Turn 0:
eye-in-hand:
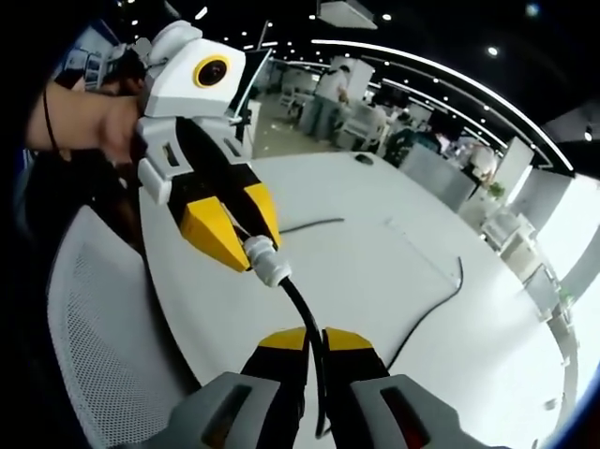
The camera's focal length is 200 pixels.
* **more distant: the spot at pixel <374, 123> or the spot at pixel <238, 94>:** the spot at pixel <374, 123>
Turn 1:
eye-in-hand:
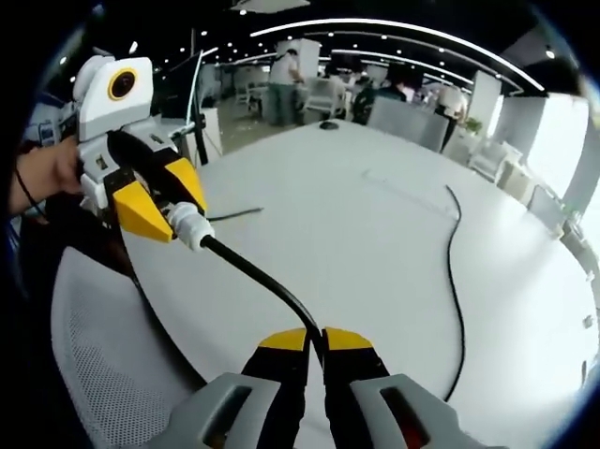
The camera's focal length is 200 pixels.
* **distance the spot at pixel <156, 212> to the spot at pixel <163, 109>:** 0.8 m
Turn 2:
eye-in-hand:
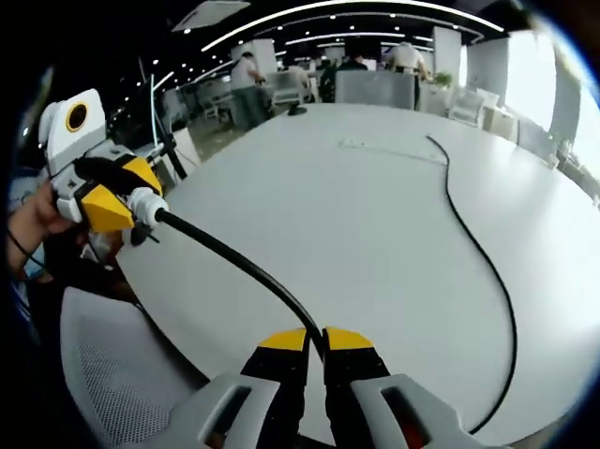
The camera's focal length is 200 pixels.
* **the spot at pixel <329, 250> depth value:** 0.3 m
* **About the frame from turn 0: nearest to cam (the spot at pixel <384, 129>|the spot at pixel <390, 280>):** the spot at pixel <390, 280>
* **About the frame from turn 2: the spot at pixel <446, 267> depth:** 0.2 m
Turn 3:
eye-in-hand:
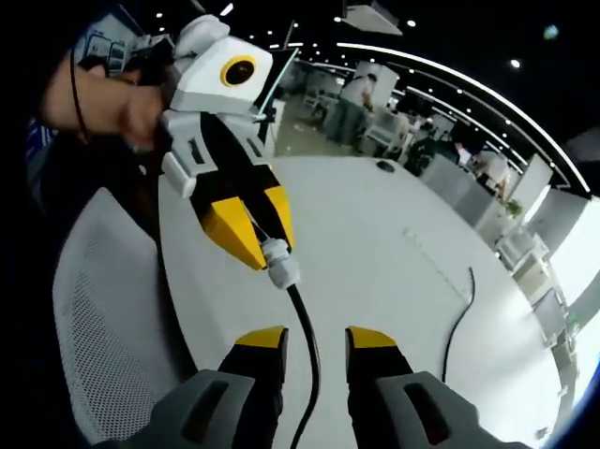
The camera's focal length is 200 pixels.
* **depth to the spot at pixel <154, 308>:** 0.2 m
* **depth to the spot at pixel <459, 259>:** 0.5 m
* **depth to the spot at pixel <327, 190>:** 0.6 m
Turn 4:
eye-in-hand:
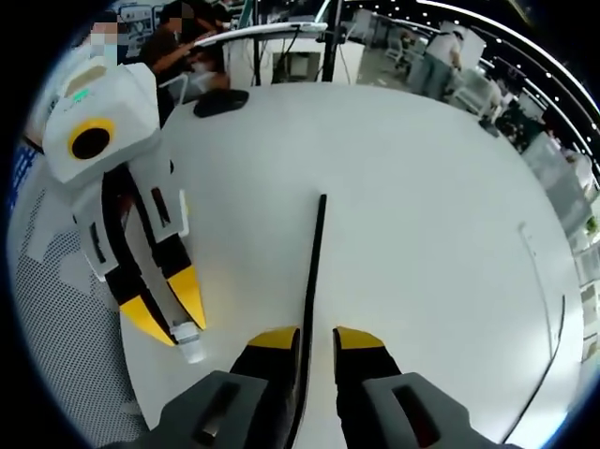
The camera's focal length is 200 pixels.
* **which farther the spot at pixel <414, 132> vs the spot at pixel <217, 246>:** the spot at pixel <414, 132>
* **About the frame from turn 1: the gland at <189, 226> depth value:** 0.1 m
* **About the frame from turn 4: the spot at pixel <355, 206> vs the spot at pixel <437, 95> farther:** the spot at pixel <437, 95>
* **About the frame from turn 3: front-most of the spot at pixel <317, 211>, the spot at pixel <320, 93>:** the spot at pixel <317, 211>
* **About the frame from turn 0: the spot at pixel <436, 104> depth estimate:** 3.4 m
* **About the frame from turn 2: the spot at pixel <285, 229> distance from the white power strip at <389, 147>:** 0.4 m
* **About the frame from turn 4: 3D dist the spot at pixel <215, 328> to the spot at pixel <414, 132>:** 0.4 m
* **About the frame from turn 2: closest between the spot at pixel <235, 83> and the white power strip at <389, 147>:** the white power strip at <389, 147>
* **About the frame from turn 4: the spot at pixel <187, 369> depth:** 0.1 m
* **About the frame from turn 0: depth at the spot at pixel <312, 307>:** 0.3 m
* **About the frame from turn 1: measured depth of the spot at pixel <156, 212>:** 0.1 m
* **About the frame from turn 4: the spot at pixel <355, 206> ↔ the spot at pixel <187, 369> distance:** 0.2 m
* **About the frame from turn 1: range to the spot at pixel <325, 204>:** 0.4 m
